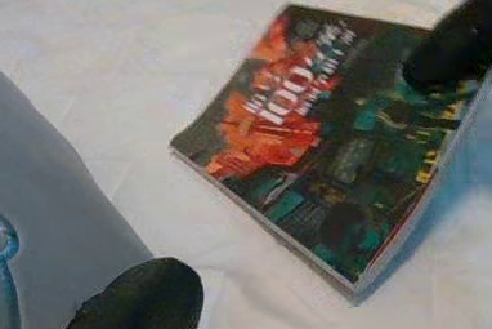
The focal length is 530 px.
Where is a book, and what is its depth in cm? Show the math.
Position in the image: (318, 138)
Edges: (262, 224), (422, 29)
Size in the image = √((422 − 262)² + (224 − 29)²) = 252 px
Physical size ≈ 15.5 cm
Distance = focal length × physical size ÷ size in the image = 530 × 15.5 ÷ 252 = 32.6 cm
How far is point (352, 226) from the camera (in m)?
0.302
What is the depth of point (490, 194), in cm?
33.3
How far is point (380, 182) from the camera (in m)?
0.300
